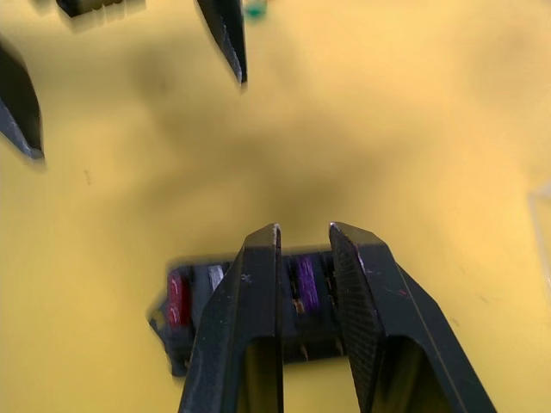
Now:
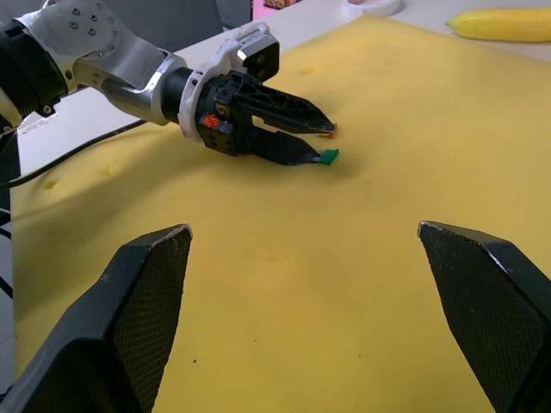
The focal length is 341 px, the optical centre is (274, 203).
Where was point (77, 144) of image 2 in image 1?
out of view
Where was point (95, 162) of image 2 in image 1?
out of view
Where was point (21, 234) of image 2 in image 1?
out of view
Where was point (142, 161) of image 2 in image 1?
out of view
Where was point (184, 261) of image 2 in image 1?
on the gripper
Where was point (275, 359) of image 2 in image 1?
[175, 189]
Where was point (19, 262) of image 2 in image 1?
out of view
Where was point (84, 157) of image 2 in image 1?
out of view
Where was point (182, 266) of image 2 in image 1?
on the gripper
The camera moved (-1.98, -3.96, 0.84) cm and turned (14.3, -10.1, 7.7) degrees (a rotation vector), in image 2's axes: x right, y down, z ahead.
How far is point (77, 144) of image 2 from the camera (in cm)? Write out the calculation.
In image 1: out of view, so can't triangulate
Depth by eye ≈ 40.8 cm
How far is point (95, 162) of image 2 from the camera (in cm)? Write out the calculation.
In image 1: out of view, so can't triangulate
Depth by eye ≈ 35.9 cm
